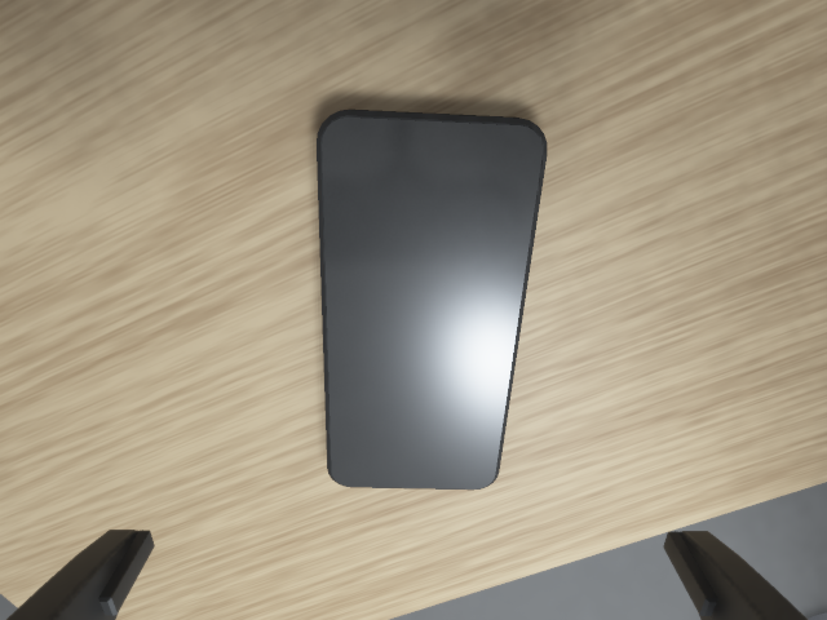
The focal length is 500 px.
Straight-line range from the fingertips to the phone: 3.6 inches.
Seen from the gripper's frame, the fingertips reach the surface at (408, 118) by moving 0.0 inches to the left, 2.9 inches up and 3.6 inches forward.
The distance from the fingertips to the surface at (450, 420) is 3.9 inches.
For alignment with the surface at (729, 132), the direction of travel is right.
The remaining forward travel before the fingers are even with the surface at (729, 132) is 4.0 inches.
